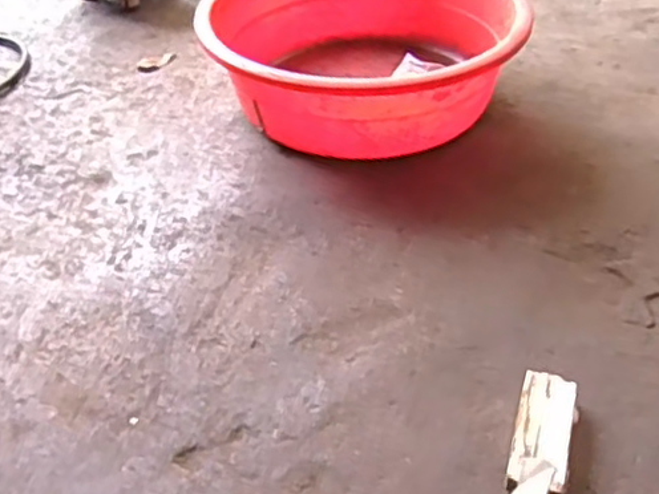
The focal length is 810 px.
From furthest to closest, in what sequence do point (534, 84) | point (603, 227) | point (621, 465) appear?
point (534, 84)
point (603, 227)
point (621, 465)

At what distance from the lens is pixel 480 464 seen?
904 mm

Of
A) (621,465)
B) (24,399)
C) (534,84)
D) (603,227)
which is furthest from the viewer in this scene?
(534,84)

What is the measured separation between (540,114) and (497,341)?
57.4cm

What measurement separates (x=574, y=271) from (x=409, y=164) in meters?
0.351

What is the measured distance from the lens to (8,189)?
4.424 ft

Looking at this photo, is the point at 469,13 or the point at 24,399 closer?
the point at 24,399

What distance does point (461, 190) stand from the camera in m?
1.281

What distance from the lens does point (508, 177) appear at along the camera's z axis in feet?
4.268

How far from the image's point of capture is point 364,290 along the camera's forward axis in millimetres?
1129

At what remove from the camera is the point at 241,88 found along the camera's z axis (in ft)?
4.532

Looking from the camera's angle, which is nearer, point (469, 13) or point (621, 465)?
point (621, 465)

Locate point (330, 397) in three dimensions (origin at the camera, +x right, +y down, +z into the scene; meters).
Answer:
(0.001, 0.182, 0.989)

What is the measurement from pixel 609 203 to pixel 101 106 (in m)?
0.950

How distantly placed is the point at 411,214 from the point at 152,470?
55.1 centimetres

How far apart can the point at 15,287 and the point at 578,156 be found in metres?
0.910

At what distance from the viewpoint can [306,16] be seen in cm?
163.8

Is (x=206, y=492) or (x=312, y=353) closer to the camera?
(x=206, y=492)

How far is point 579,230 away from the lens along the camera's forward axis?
3.915 feet

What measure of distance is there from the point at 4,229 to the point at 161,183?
0.253m

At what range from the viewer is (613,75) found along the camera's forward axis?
60.33 inches

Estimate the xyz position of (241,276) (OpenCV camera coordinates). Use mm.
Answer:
(-126, 42, 1157)

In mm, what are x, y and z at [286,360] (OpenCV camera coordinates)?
(-55, 144, 1038)
